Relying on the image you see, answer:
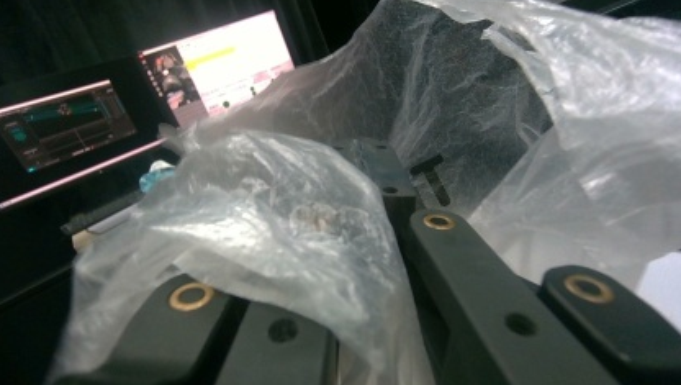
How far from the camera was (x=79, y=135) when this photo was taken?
1.253 meters

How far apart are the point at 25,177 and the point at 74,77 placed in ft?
1.248

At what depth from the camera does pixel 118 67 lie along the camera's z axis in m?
1.315

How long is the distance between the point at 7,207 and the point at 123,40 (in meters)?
0.898

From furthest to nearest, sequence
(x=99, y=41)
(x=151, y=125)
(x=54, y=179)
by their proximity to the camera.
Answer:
(x=99, y=41)
(x=151, y=125)
(x=54, y=179)

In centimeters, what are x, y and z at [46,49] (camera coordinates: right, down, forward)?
(-124.7, -60.5, 147.6)

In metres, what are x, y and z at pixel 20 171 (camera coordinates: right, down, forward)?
(-1.066, -0.071, 1.158)

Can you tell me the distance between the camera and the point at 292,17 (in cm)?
194.1

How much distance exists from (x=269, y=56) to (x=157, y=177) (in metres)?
0.741

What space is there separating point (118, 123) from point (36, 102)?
24.2 cm

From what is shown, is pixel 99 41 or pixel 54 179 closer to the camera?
pixel 54 179

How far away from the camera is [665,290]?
39.4cm

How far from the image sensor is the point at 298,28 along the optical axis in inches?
77.43

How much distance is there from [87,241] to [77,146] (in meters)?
0.463

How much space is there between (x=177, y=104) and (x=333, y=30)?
1.053 meters

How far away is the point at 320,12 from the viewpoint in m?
2.007

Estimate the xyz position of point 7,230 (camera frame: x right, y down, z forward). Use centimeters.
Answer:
(-134.6, 15.2, 140.6)

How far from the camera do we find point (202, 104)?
148.6cm

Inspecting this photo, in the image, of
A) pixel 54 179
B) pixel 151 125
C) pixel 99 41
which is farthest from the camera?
pixel 99 41

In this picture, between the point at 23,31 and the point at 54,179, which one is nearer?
the point at 54,179

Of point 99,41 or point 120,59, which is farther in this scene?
point 99,41

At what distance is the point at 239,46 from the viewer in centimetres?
150.8

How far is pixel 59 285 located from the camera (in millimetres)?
811
